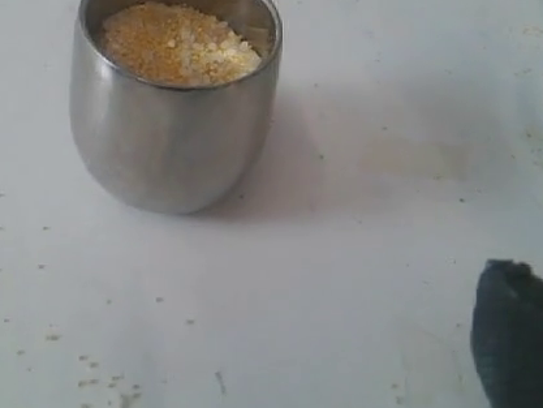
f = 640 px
Q1. How far is the small rounded steel cup seen at (175, 87) from where the picture was taken in inches?
A1. Somewhere near 7.3 in.

Q2. How far is the spot at (106, 39) from where the picture was taken in inches?
A2. Somewhere near 8.5 in.

Q3. How far is the spot at (180, 108) from where the picture was taken in inches?
A3. Somewhere near 7.6 in.

Q4. How far is the spot at (216, 166) from where the picture was taken in inches?
A4. Somewhere near 8.6 in.

Q5. How far is the spot at (475, 215) from where the picture was taken in inches?
A5. Somewhere near 10.9 in.

